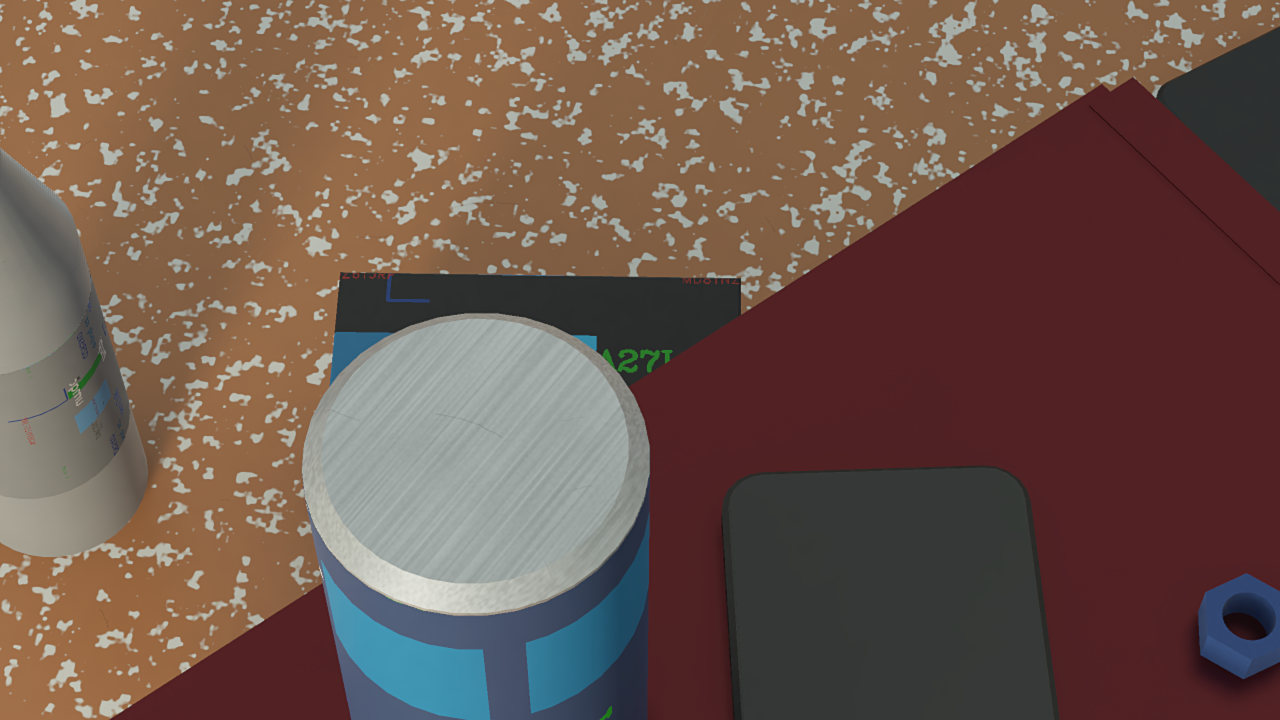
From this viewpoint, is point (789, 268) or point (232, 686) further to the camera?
point (789, 268)

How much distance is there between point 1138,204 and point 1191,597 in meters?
0.11

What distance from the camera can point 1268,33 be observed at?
1012 millimetres

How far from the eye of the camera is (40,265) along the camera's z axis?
78.7cm

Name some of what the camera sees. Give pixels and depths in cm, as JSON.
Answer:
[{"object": "nut", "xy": [1227, 643], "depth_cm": 60.7}]

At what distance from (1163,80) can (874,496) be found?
17.05 inches

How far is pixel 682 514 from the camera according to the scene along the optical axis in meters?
0.64

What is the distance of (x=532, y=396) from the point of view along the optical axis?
1.675 feet

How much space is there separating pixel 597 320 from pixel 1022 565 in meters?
0.27

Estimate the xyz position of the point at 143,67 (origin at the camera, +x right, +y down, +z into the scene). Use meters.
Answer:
(-0.189, -0.111, 1.016)

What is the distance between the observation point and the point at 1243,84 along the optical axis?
998mm

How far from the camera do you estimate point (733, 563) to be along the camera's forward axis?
2.034ft

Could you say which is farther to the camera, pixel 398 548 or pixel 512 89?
pixel 512 89

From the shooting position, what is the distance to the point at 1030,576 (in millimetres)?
618

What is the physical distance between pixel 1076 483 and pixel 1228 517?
0.120 ft

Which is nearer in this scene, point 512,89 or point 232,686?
point 232,686

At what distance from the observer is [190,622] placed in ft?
2.92

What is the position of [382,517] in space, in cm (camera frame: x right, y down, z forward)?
(-4.8, 2.9, 49.6)
